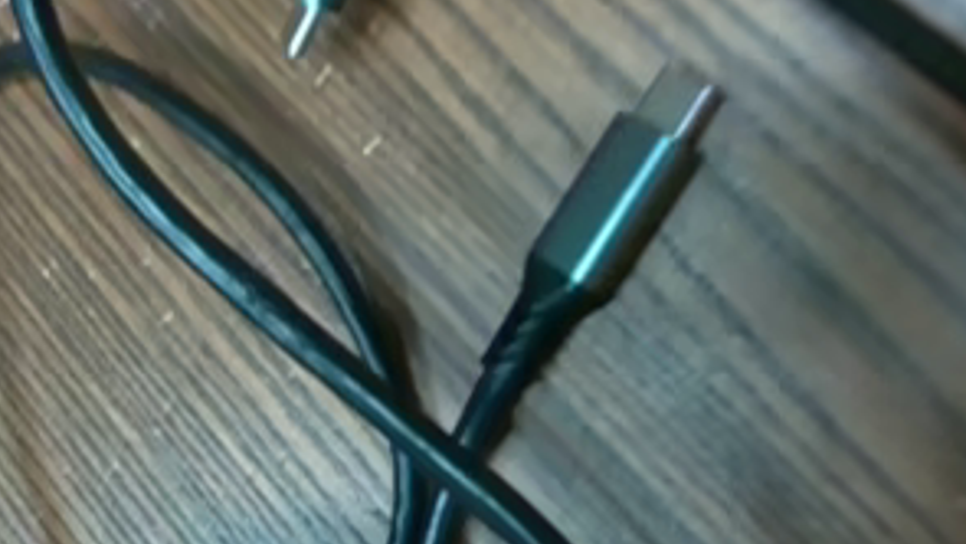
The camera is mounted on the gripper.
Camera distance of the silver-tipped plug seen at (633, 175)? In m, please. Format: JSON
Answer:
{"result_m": 0.127}
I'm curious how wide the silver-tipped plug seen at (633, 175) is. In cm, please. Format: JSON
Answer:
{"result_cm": 1.1}
